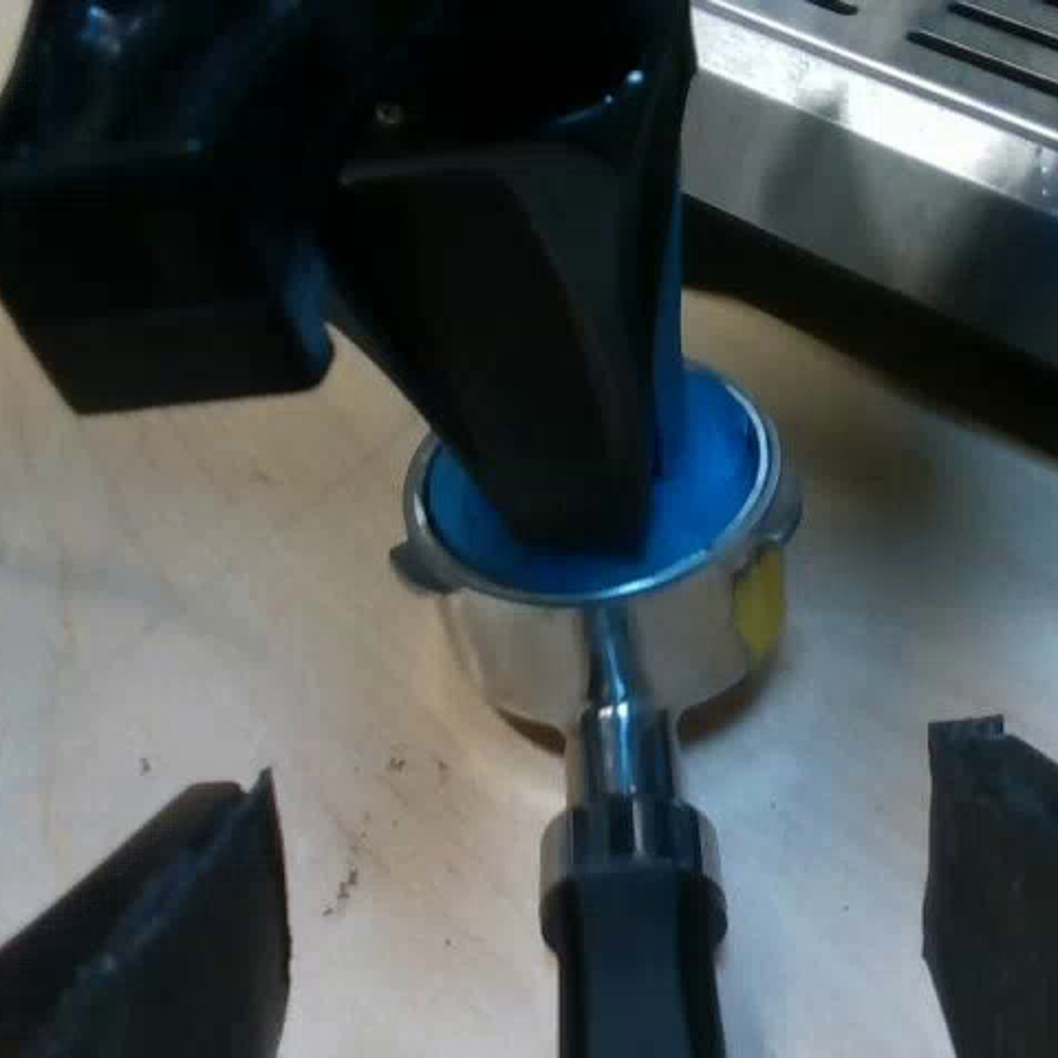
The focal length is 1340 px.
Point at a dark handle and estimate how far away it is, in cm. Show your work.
Location: (633, 931)
Edge pixels: (558, 962), (713, 962)
Size in the image = 713 − 558 = 155 px
Real size ≈ 2.0 cm
Distance from the camera = focal length × real size ÷ size in the image = 1340 × 2.0 ÷ 155 = 17.3 cm
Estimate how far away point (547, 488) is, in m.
0.183
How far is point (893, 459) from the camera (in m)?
0.270
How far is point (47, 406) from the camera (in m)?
0.279
